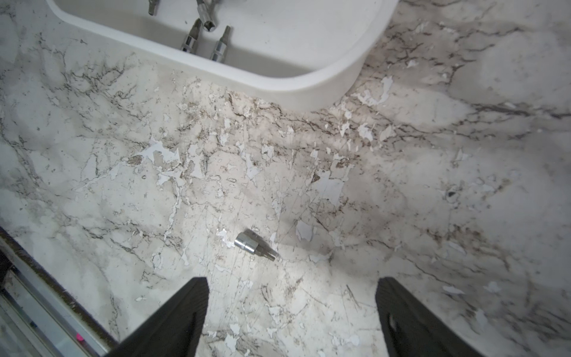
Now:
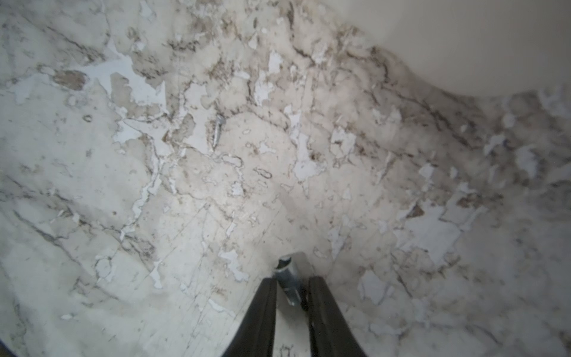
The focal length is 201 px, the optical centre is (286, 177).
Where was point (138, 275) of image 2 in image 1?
[175, 259]
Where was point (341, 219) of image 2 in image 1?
[277, 194]
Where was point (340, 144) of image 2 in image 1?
[266, 153]
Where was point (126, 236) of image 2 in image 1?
[167, 237]
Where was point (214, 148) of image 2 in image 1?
[205, 174]
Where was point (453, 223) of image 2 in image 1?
[338, 179]
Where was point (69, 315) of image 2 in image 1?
[140, 297]
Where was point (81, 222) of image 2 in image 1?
[144, 235]
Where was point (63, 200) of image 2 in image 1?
[134, 225]
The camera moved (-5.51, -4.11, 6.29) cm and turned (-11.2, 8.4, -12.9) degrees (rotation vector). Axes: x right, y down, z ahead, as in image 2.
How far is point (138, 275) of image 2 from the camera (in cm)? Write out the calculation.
Same point in image 1: (175, 259)
Lens distortion: small, but non-square pixels can throw off triangulation
Depth by eye ≈ 10.8 cm
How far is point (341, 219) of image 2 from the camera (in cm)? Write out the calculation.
Same point in image 1: (277, 194)
Lens distortion: small
Corrected for the turn = (277, 194) rotated by (11.2, -8.4, 12.9) degrees = (248, 149)
Parallax in x = 248 − 341 = -93 px
Pixels from centre = 248 − 286 = -38 px
Depth = (focal length × move right − pixels from centre × move ahead) ÷ parallax = (201 × (-5.51) − (-38) × 6.29) ÷ (-93) = (-1107.51 − (-239.02)) ÷ (-93) = -868.49 ÷ (-93) = 9.3 cm
